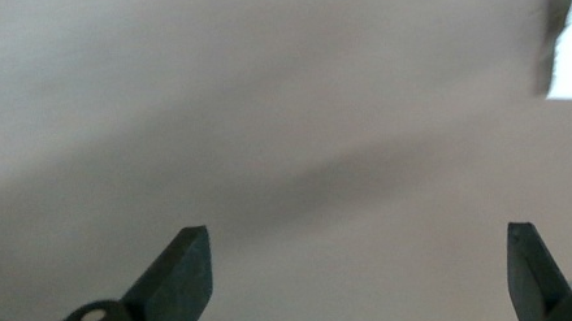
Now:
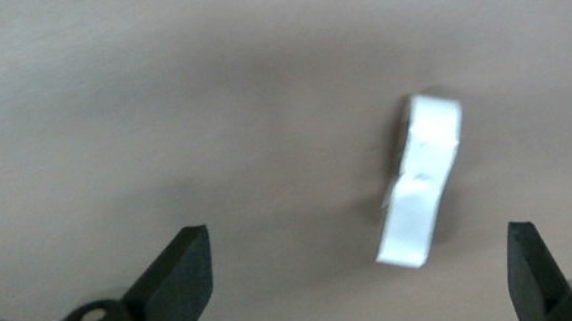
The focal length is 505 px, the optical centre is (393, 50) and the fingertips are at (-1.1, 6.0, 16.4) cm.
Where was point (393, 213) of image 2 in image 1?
[557, 59]
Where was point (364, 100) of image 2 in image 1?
out of view
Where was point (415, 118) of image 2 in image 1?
out of view
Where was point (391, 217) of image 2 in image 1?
[557, 63]
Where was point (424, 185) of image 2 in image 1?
out of view
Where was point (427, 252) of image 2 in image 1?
out of view
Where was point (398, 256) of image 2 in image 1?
[564, 93]
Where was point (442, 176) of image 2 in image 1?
out of view
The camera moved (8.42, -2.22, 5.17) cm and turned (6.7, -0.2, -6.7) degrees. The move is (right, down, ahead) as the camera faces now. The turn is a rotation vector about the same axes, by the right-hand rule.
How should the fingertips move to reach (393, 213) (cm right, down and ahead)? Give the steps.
Match in image 1: (557, 59)
Lens distortion: small
With the camera's turn undone = (557, 59) rotated by (-6.7, 0.2, 6.7) degrees = (555, 138)
Disparity in x = 555 − 393 = 162 px
Pixels from centre = 555 − 393 = 162 px
Depth = (focal length × move right − pixels from centre × move ahead) / disparity = (505 × 8.42 − 162 × 5.17) / 162 = (4252.1 − 837.54) / 162 = 3414.56 / 162 = 21.1 cm
Right of the camera = (x − centre x) × depth / focal length = (393 − 393) × 21.1 / 505 = 0.0 cm
Down from the camera = (y − centre y) × depth / focal length = (213 − 50) × 21.1 / 505 = 6.8 cm
From the fingertips = (right, down, depth) − fingertips = (0.0, 6.8, 21.1) − (-1.1, 6.0, 16.4) = (1.1, 0.8, 4.7) cm
Would the fingertips close on that exact spot? no
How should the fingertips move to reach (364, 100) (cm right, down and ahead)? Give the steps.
Match in image 1: out of view, so can't triangulate
Depth ≈ 21.2 cm
Right of the camera = (x − centre x) × depth / focal length = (364 − 393) × 21.2 / 505 = -1.2 cm
Down from the camera = (y − centre y) × depth / focal length = (100 − 50) × 21.2 / 505 = 2.1 cm
From the fingertips = (right, down, depth) − fingertips = (-1.2, 2.1, 21.2) − (-1.1, 6.0, 16.4) = (-0.1, -3.9, 4.8) cm
Would the fingertips close on that exact spot? no
